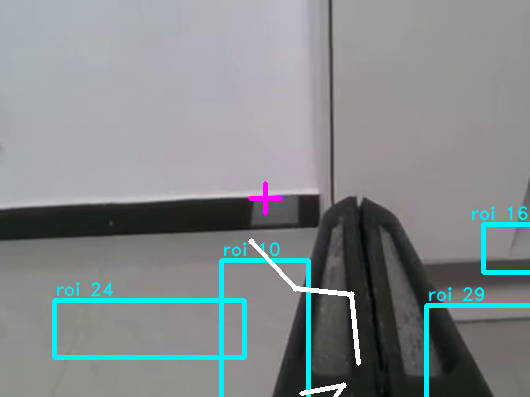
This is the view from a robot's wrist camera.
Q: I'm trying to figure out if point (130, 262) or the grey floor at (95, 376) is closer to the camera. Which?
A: the grey floor at (95, 376)
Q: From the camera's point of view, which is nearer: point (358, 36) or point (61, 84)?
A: point (358, 36)
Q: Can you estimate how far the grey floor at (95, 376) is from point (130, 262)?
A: 20.8 cm
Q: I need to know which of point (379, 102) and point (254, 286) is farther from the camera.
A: point (254, 286)
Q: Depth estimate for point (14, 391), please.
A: 69.6 cm
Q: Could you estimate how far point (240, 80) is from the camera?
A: 76.3 cm
